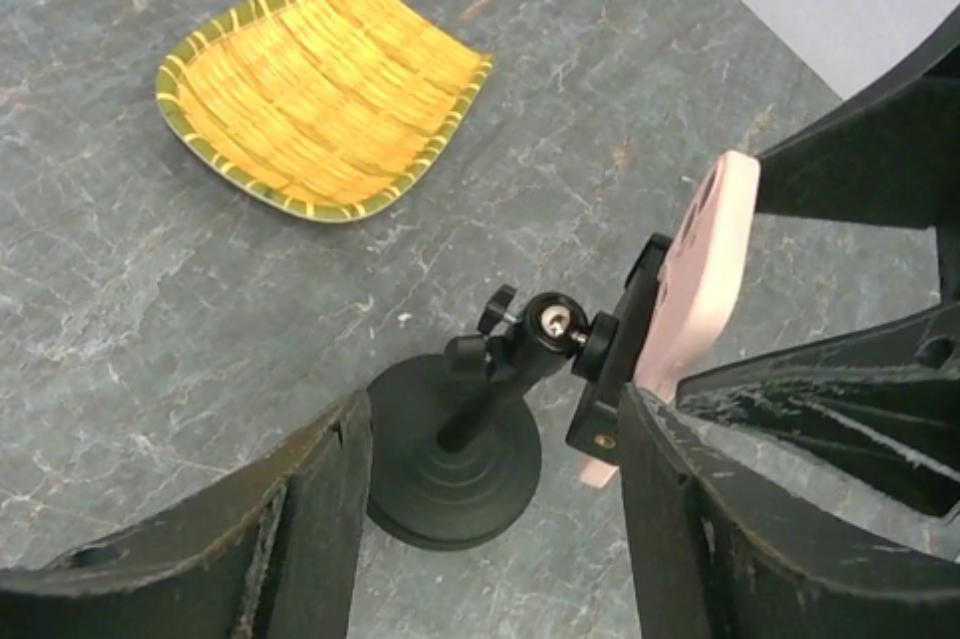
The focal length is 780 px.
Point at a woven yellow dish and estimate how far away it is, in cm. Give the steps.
Position in the image: (323, 88)
Endpoints: (219, 16), (427, 168)
Span in the image = sqrt((427 - 219)**2 + (168 - 16)**2) = 258 px
Real span ~ 16.7 cm
Distance from the camera = focal length * real span / span in the image = 780 * 16.7 / 258 = 50.5 cm
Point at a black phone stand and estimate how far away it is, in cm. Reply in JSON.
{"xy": [453, 470], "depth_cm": 42.6}
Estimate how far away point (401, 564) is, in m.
0.412
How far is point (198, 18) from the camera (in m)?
0.538
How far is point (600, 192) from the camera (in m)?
0.582
